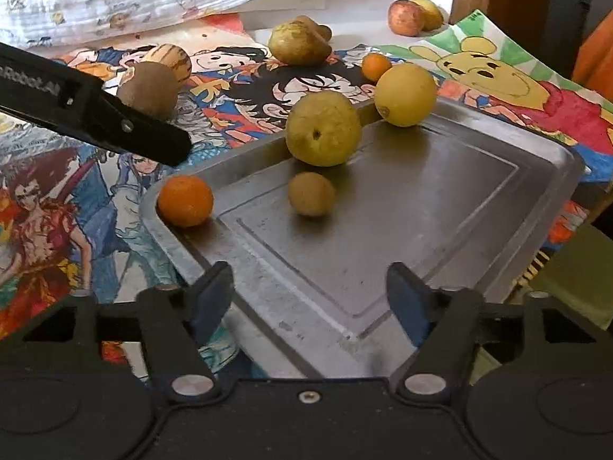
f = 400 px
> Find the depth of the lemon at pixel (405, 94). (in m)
0.316
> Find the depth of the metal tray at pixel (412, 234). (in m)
0.229
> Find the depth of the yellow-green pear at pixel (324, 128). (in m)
0.254
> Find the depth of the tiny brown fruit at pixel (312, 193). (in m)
0.232
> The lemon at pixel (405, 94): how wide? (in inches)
2.1
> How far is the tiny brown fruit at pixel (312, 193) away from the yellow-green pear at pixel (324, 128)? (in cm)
4.7
